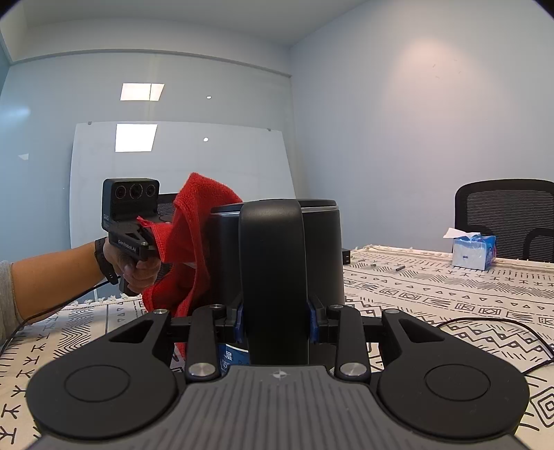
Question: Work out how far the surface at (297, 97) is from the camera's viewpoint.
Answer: ~2.36 m

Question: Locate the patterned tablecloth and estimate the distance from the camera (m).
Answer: (450, 312), 0.32 m

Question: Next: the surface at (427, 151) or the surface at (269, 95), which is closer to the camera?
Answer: the surface at (427, 151)

